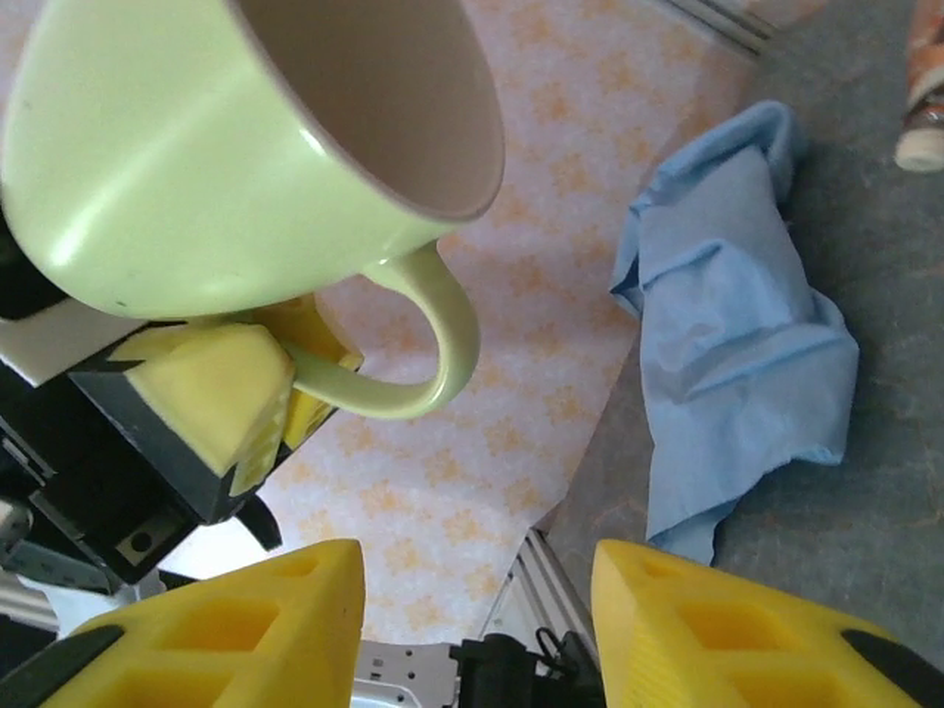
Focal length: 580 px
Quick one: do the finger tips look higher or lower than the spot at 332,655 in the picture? Higher.
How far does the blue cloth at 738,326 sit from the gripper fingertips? 16.7 in.
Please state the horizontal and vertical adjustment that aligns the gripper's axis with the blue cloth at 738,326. Right by 8.2 in; down by 4.4 in.
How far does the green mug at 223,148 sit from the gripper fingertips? 3.2 in.
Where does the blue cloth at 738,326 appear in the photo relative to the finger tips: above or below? Above.
